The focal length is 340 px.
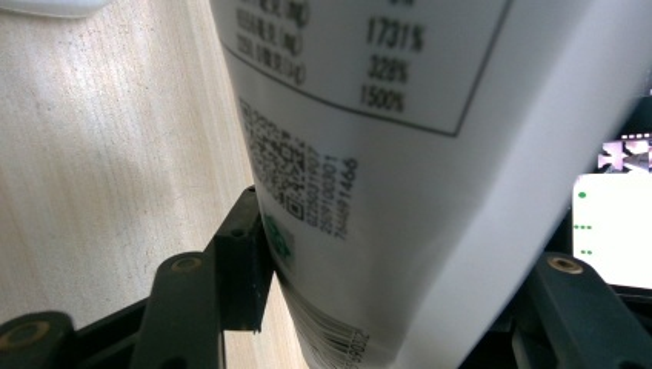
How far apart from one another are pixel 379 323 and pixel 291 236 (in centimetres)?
2.6

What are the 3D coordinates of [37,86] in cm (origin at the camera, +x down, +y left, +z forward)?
(-3.4, 10.0, 11.6)

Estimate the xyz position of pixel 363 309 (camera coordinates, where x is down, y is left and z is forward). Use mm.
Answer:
(26, -8, 69)

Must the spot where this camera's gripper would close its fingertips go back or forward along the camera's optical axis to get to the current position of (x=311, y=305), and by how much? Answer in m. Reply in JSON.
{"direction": "back", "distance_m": 0.036}

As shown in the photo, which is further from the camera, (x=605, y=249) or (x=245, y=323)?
(x=605, y=249)

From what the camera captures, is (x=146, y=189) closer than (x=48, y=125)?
No

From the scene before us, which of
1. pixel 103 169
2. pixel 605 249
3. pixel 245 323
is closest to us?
pixel 245 323

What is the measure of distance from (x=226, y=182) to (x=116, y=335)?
12.3 centimetres

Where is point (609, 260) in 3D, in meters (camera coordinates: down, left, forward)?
(0.235, -0.871, 1.015)

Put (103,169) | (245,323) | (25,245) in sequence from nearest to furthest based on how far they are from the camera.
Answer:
(245,323) < (25,245) < (103,169)

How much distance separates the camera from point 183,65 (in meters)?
0.16

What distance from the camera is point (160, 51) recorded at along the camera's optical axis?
0.503ft

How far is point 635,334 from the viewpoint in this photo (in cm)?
5.3

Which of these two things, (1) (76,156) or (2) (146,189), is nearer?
(1) (76,156)

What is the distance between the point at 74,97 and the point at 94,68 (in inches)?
0.58

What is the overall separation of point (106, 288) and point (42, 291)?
0.02 m

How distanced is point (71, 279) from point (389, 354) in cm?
11.8

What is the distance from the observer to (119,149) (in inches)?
5.40

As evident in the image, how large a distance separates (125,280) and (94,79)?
0.08 meters

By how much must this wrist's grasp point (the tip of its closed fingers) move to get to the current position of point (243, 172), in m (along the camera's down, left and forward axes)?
(-0.013, 0.056, 0.081)

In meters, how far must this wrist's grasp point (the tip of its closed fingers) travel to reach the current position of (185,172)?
0.09

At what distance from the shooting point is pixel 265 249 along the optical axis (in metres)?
0.08

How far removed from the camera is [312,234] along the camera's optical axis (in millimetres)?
63

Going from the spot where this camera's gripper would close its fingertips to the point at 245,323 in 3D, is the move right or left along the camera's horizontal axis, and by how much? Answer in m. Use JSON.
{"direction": "left", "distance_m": 0.028}

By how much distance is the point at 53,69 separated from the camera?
4.70 inches

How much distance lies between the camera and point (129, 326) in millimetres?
67

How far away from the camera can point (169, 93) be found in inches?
6.17
